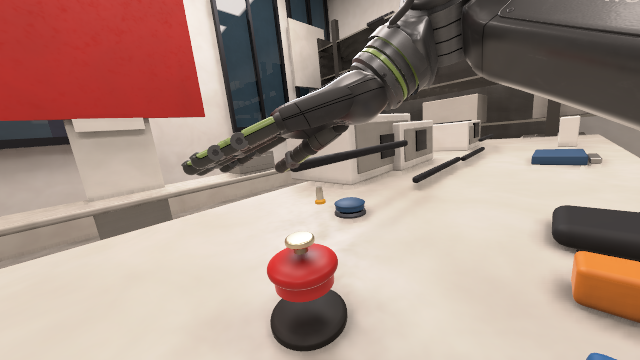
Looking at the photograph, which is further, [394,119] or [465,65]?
[465,65]

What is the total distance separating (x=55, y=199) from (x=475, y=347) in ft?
14.609

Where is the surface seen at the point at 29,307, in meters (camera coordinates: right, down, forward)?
(-0.577, 0.253, 0.450)

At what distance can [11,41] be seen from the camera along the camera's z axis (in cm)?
124.6

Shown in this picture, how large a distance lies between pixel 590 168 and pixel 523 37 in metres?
1.444

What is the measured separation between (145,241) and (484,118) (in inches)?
159.12

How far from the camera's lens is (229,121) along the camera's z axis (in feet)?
14.405

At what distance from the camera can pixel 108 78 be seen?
1.523 meters

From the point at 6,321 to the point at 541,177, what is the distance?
5.429 ft

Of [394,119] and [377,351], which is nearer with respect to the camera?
[377,351]

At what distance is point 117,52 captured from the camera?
5.069ft

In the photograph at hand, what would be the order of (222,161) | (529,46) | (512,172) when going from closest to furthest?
(529,46)
(222,161)
(512,172)

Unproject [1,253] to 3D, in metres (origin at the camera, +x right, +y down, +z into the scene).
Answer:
(-3.643, 0.841, 2.590)

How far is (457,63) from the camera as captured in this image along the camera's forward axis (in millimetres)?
4262

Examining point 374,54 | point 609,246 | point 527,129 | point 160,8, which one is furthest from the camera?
point 527,129

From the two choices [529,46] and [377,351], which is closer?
[529,46]

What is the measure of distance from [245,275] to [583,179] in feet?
4.203

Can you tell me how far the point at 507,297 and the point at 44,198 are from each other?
177.50 inches

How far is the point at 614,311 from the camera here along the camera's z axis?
0.298 metres

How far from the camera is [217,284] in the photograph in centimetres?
46.1

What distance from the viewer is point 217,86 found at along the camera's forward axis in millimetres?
4192

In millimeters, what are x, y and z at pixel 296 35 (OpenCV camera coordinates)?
(-530, -3258, 5105)

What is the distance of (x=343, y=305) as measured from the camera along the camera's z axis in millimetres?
355
